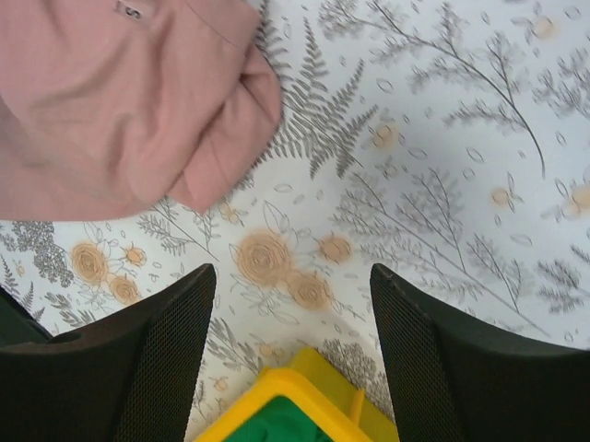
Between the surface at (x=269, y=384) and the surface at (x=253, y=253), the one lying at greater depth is the surface at (x=253, y=253).
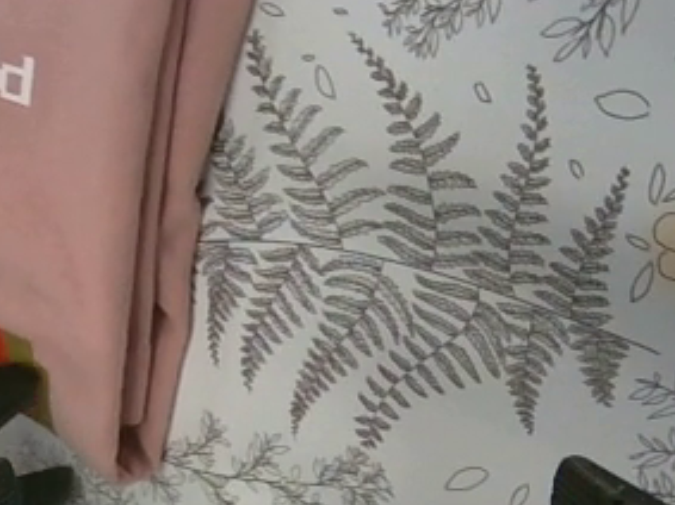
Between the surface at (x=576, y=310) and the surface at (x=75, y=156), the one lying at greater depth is the surface at (x=75, y=156).
